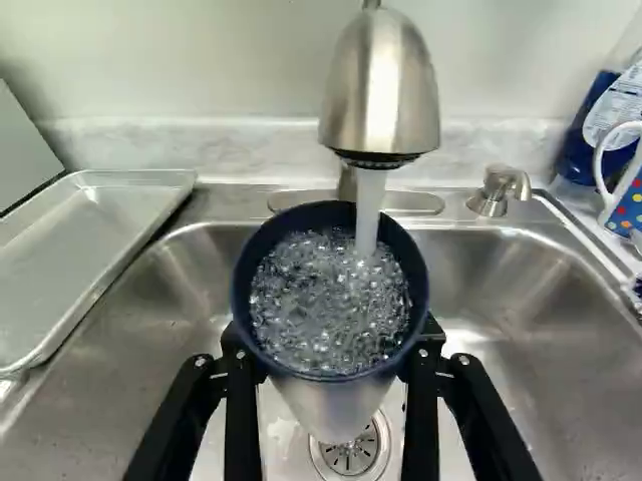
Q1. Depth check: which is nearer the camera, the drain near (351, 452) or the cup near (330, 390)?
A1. cup

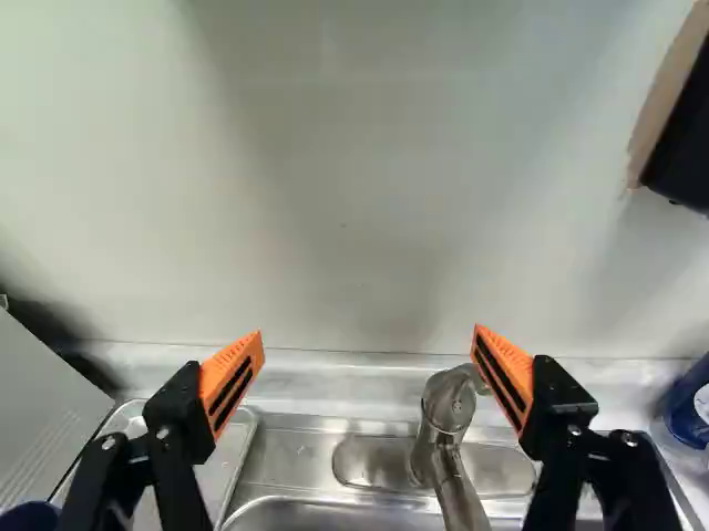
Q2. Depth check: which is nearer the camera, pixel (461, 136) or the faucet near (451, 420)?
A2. pixel (461, 136)

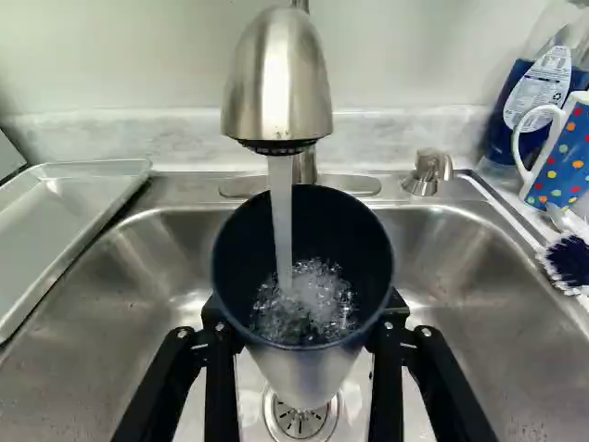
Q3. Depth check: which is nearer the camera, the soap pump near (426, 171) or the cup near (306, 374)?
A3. cup

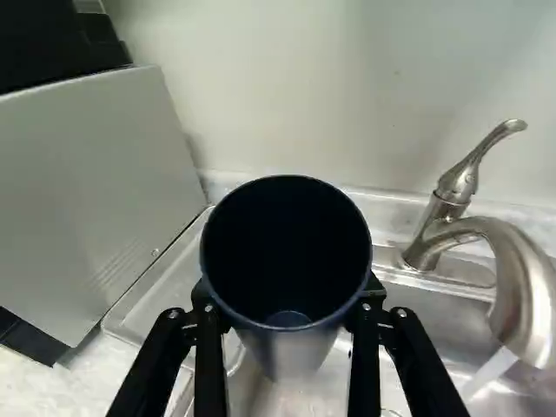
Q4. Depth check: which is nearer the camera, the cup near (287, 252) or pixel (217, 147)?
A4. cup near (287, 252)

